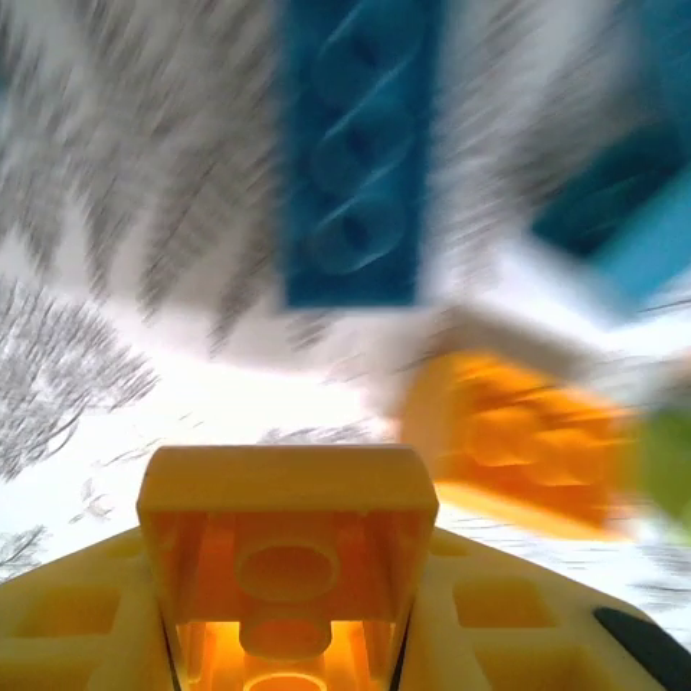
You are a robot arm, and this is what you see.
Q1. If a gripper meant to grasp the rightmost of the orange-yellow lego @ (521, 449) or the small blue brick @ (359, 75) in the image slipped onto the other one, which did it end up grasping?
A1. The small blue brick.

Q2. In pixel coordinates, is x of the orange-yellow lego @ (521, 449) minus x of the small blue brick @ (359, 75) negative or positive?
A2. Positive.

